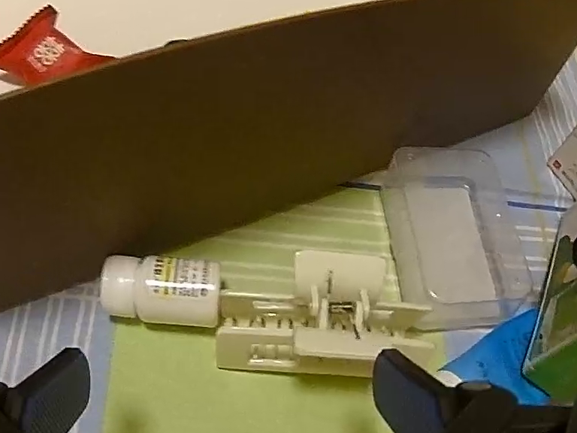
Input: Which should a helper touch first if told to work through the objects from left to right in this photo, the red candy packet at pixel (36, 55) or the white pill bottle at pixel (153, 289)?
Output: The red candy packet
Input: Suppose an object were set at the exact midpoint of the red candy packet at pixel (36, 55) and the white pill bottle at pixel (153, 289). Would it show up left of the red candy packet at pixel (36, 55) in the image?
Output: No
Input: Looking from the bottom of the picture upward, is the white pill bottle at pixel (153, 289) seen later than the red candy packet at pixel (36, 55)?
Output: No
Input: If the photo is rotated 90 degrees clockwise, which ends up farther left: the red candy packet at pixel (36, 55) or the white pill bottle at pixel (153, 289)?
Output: The white pill bottle
